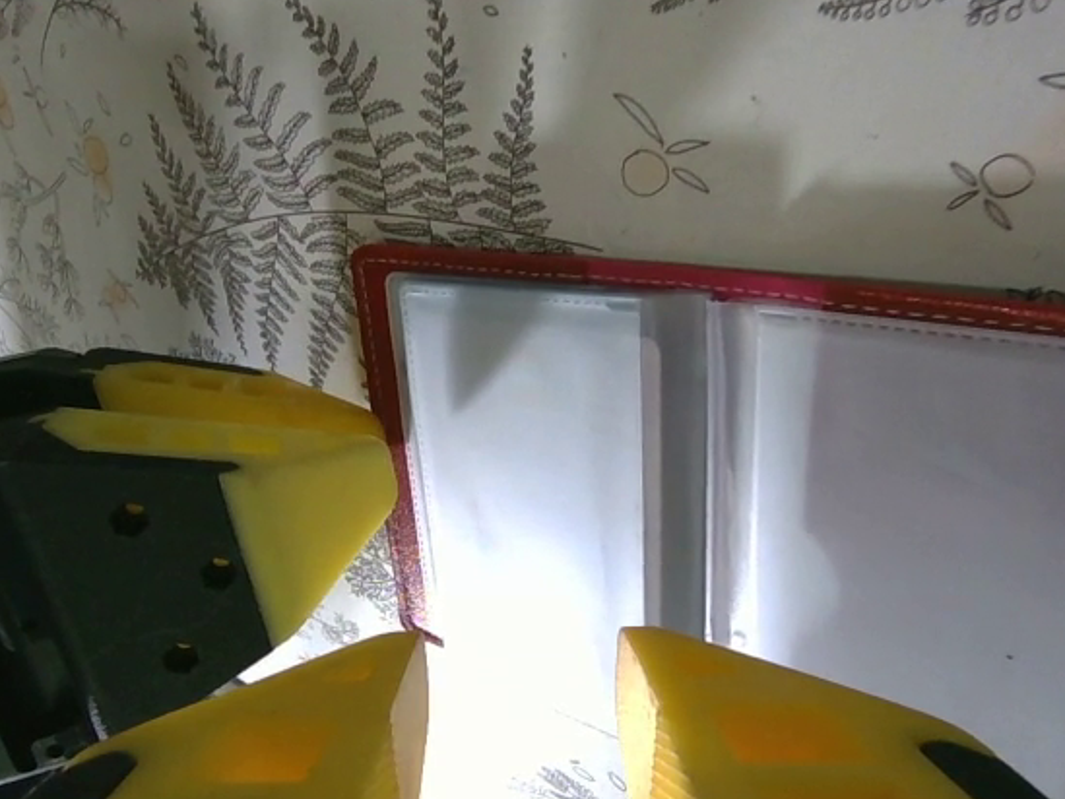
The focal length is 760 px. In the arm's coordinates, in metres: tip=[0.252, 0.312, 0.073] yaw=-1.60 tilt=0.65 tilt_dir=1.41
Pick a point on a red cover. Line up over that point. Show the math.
Red cover: pixel (932, 305)
Going straight down, the gripper lands at: (698, 494)
Gap right in the picture ≈ 0.031 m
Gap up in the picture ≈ 0.038 m
Picture right, in the arm's axes = (cos(yaw), sin(yaw)) = (cos(-1.60), sin(-1.60)) = (-0.029, -1.000)
Picture up, in the arm's axes = (-sin(yaw), cos(yaw)) = (1.000, -0.029)
Move = gap right × picture right + gap up × picture up = 0.031 × (-0.029, -1.000) + 0.038 × (1.000, -0.029) = (0.037, -0.032) m
New position = tip + move = (0.252, 0.312) + (0.037, -0.032) = (0.289, 0.280) m
Distance to move = √(0.037² + (-0.032)²) = 0.049 m
Lined up before the move (within 0.02 m)? 0.049 ≥ 0.02, so no
